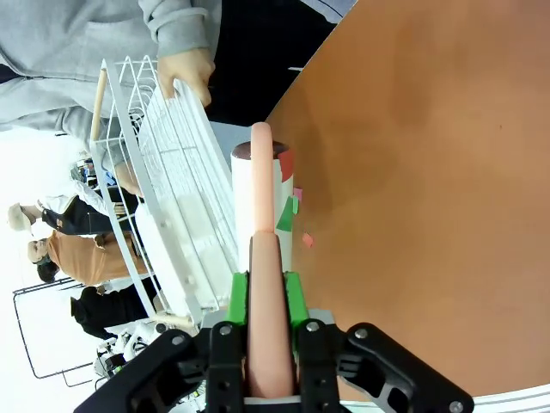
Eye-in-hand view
<question>Give a pixel on a reddish-brown table, and its distance along the optical axis in millimetres.</question>
<answer>[430, 172], 367 mm</answer>
<question>depth check: point [54, 352] vs point [517, 317], which is farther</question>
<answer>Point [54, 352]</answer>
